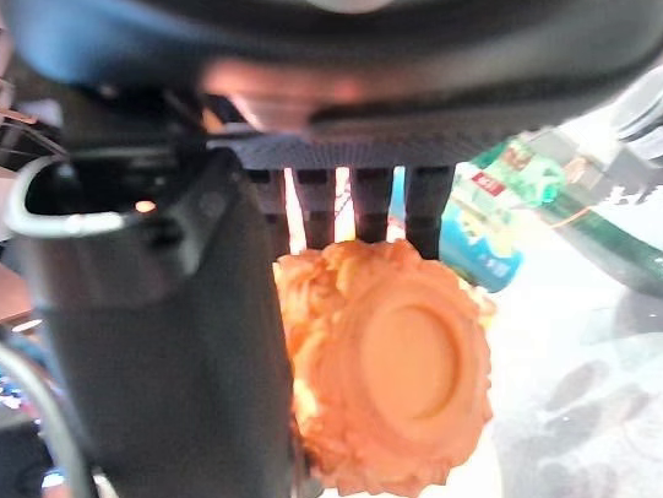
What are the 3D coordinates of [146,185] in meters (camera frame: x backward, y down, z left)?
(-0.053, -0.009, 0.026)

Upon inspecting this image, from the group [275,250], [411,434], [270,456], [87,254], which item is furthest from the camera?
[275,250]

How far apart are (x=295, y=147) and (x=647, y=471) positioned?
0.272 m

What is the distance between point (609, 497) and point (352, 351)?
235 millimetres

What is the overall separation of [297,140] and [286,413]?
2.06 inches

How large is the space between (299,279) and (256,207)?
39 millimetres

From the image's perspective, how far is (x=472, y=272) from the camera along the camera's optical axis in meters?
0.388

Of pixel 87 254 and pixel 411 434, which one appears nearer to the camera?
pixel 87 254

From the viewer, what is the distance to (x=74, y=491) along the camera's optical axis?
0.301 ft

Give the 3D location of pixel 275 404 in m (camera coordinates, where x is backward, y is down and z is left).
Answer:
(-0.067, 0.029, 0.011)

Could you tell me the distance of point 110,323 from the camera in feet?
0.164

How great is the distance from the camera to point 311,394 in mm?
82

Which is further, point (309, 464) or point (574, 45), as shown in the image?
point (309, 464)

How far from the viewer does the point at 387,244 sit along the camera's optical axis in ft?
0.333

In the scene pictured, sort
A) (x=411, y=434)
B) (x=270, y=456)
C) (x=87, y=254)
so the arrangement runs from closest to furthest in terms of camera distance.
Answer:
(x=87, y=254), (x=270, y=456), (x=411, y=434)

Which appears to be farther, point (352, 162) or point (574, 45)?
point (352, 162)

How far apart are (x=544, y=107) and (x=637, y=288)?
0.324m

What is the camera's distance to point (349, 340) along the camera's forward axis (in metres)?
0.087

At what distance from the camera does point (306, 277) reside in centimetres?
9.6

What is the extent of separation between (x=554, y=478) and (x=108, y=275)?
1.003 feet

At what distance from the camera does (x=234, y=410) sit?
5.9 cm

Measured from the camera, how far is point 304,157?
0.075 meters

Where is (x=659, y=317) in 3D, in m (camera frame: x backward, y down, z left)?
(-0.265, 0.049, -0.237)
